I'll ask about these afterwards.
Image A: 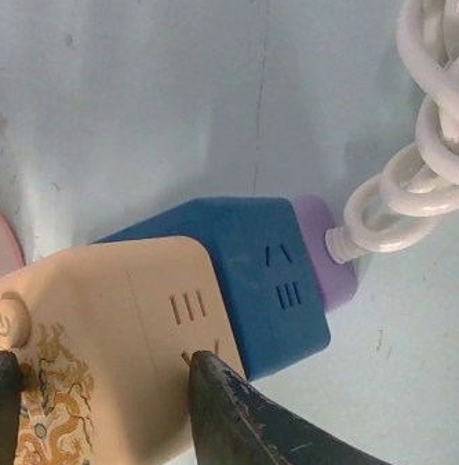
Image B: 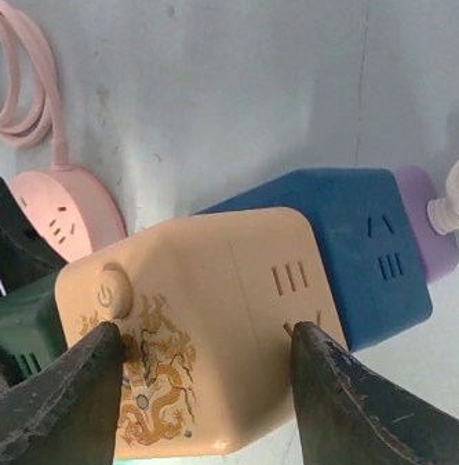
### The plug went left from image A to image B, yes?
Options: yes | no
no

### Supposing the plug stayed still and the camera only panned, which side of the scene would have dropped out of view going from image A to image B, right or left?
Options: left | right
right

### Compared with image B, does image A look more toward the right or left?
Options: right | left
right

